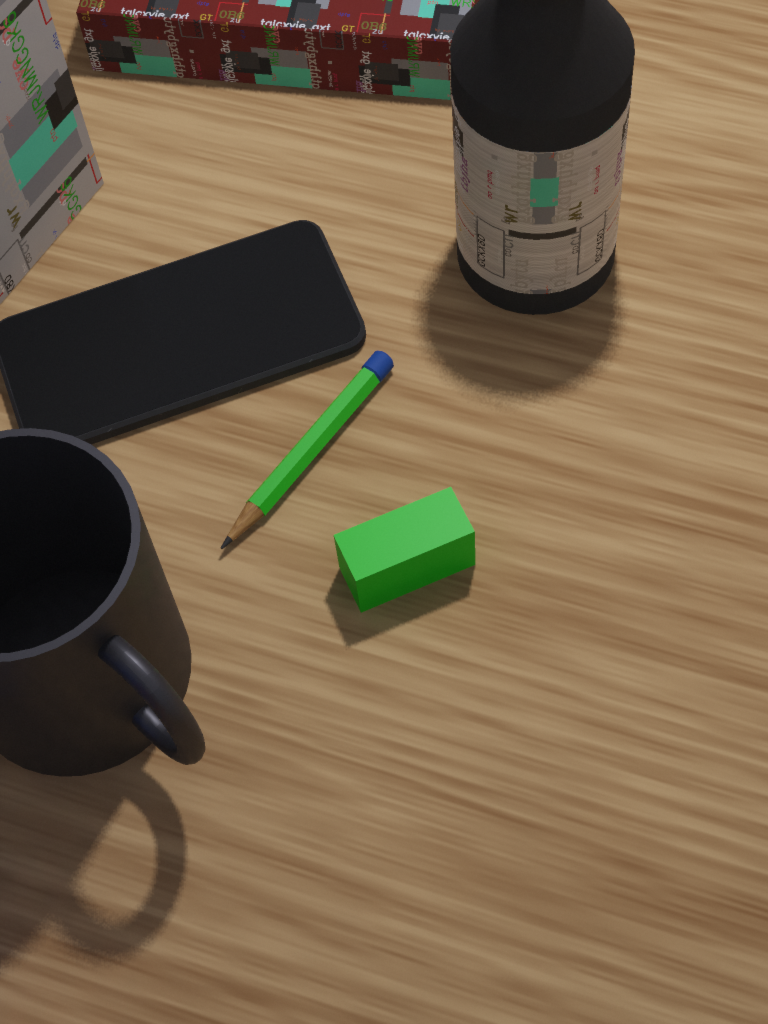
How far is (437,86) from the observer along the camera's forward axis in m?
0.777

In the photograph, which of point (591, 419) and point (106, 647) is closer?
point (106, 647)

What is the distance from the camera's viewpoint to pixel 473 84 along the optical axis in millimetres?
623

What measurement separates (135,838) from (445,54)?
1.216ft

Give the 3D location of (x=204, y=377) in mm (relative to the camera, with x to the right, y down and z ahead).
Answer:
(-75, -56, 709)

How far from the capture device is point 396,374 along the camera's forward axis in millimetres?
714

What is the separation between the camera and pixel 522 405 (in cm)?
70.3

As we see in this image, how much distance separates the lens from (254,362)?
711 millimetres

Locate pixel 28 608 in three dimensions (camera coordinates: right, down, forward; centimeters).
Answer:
(-14.0, 3.8, 66.7)

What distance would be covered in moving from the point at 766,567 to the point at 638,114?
0.769 ft

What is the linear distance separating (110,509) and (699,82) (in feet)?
1.164

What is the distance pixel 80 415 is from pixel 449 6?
24.9 cm

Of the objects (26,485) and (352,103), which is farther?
(352,103)

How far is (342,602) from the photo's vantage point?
665mm

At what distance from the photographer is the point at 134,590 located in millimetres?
563

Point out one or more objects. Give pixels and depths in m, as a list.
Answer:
- pencil (311, 443): 0.689 m
- block (406, 549): 0.643 m

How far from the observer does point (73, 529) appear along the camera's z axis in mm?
644
